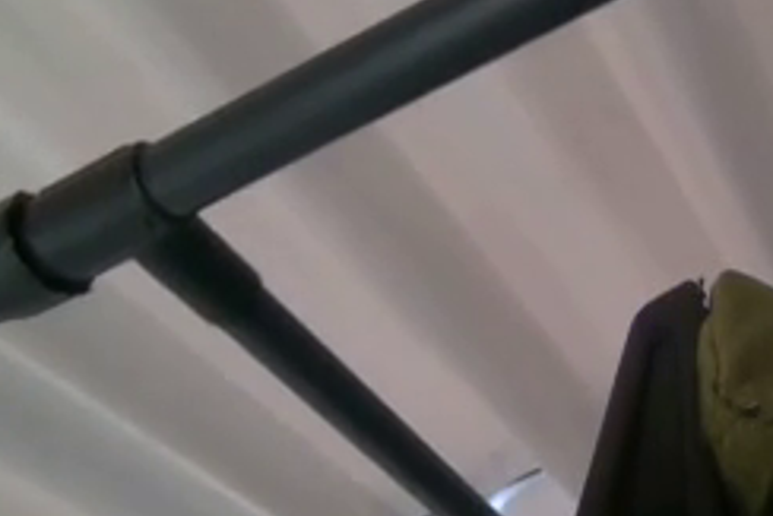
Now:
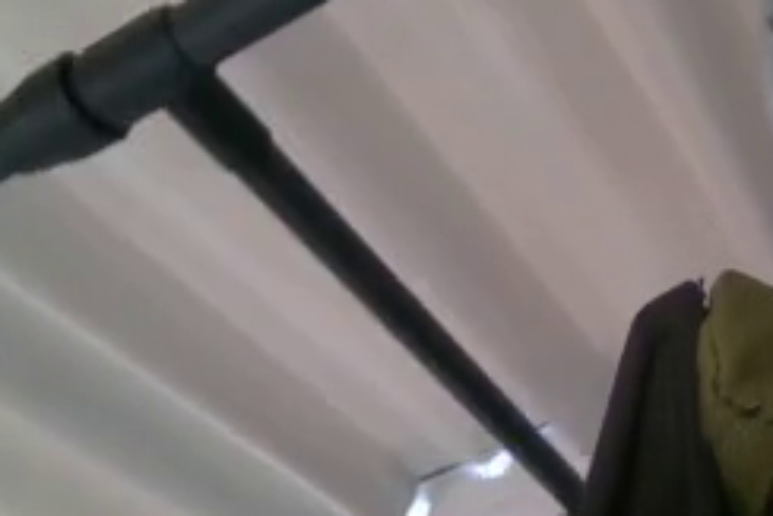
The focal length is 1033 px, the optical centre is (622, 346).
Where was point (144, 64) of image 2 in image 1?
[107, 213]
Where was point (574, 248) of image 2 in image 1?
[578, 294]
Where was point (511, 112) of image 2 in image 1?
[515, 156]
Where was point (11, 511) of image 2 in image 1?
out of view
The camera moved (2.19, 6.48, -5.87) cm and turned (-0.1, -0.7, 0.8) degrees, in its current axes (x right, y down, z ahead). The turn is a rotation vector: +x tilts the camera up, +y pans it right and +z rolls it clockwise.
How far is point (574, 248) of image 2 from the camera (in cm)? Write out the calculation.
Same point in image 1: (578, 294)
Lens distortion: small
Corrected for the turn = (578, 294) rotated by (0.1, 0.7, -0.8) degrees = (590, 293)
Shift in y = 293 − 248 = 45 px
Pixels from centre = 293 − 346 = -53 px
Depth = (focal length × move down − pixels from centre × move ahead) / shift = (1033 × 6.48 − (-53) × (-5.87)) / 45 = (6693.84 − 311.11) / 45 = 6382.73 / 45 = 141.8 cm
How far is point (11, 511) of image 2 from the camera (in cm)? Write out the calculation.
Same point in image 1: out of view, so can't triangulate
Depth ≈ 149.7 cm
